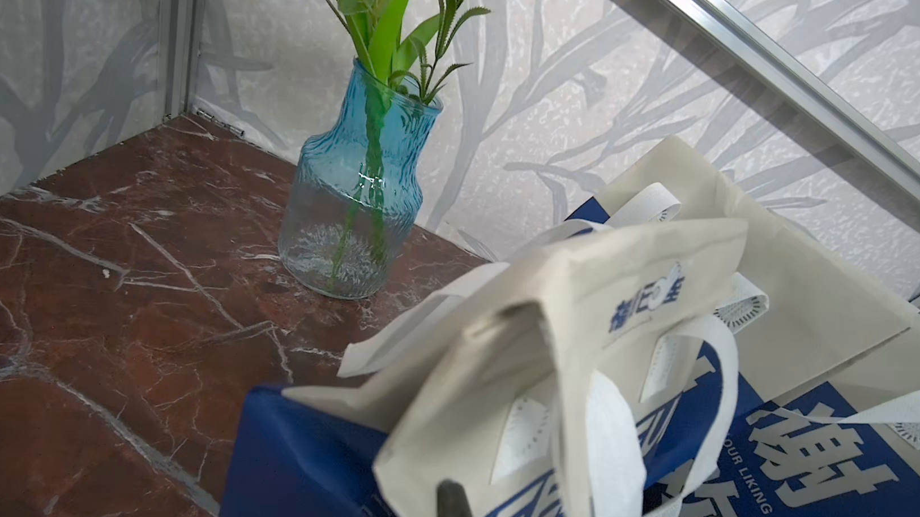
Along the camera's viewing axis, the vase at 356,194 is 33.6cm out.
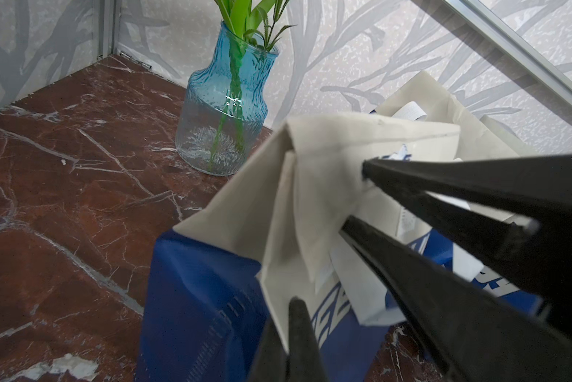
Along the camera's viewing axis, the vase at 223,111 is 33.9cm out.
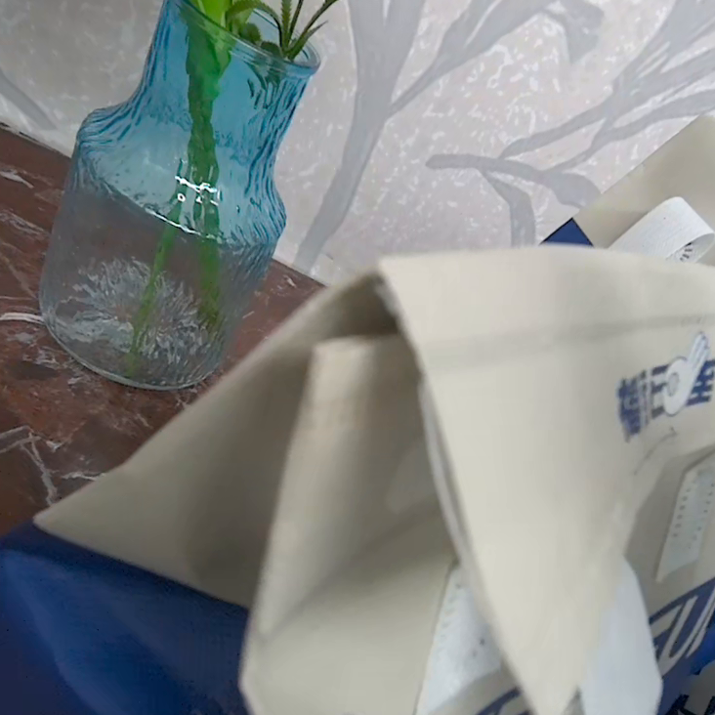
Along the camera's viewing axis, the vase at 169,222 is 34.0cm out.
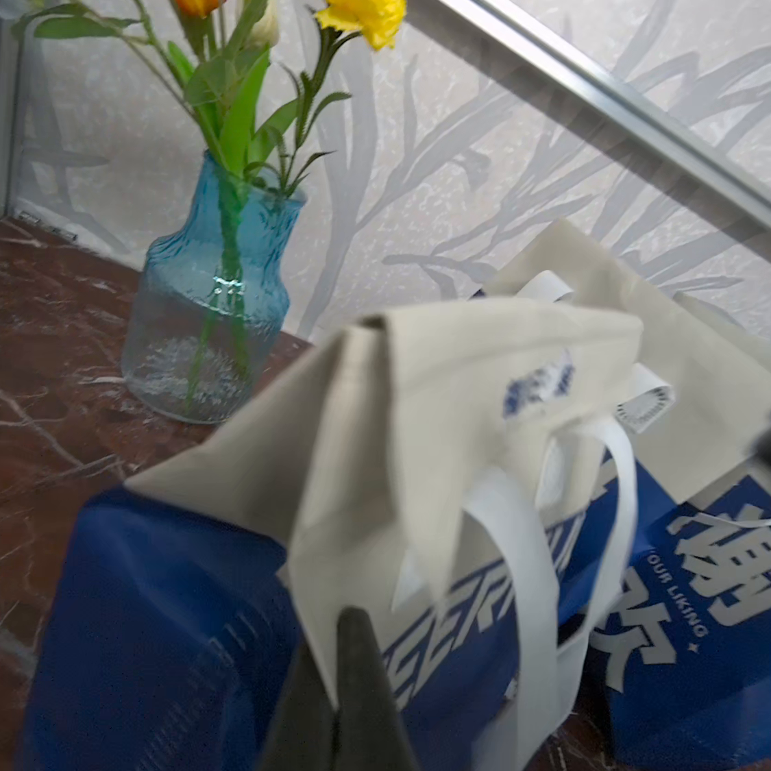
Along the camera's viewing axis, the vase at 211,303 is 35.6cm out.
